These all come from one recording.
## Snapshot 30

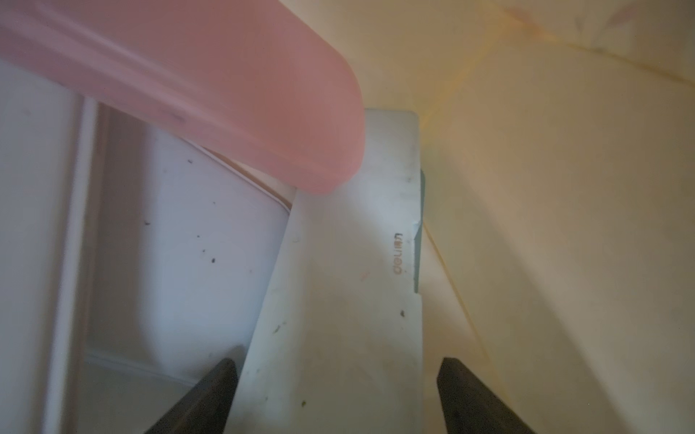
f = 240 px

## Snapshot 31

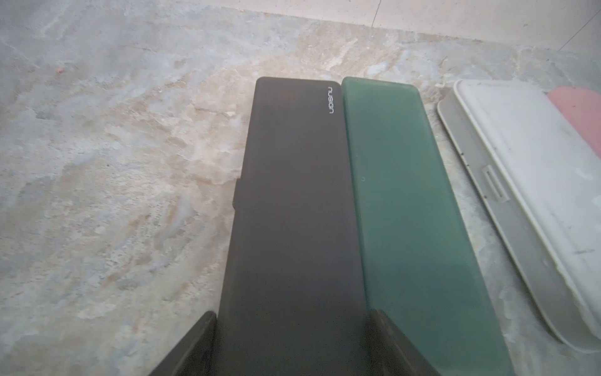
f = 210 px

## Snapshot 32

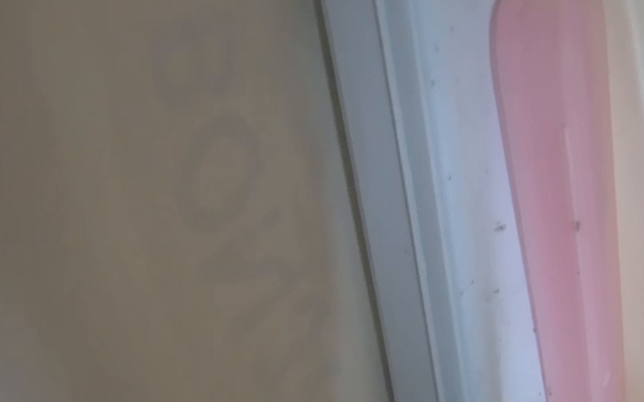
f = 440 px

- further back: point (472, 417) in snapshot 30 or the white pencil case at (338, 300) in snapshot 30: the white pencil case at (338, 300) in snapshot 30
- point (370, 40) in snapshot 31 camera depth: 26.5 centimeters
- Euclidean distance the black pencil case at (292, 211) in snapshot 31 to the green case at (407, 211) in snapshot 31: 7.2 centimeters
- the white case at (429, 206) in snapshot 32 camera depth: 11.5 centimeters
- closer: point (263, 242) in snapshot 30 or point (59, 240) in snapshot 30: point (59, 240) in snapshot 30
